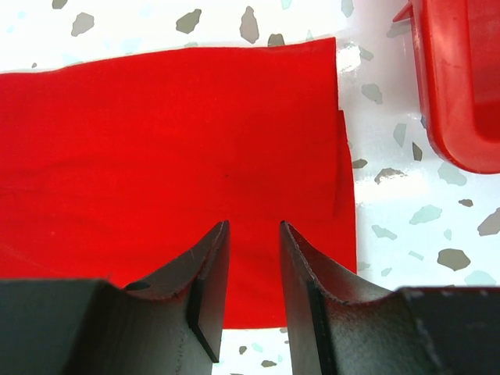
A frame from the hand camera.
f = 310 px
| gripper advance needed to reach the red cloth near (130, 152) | 82 mm |
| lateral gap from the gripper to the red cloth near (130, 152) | 90 mm to the left |
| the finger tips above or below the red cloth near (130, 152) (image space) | below |
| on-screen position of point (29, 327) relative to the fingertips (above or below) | below |
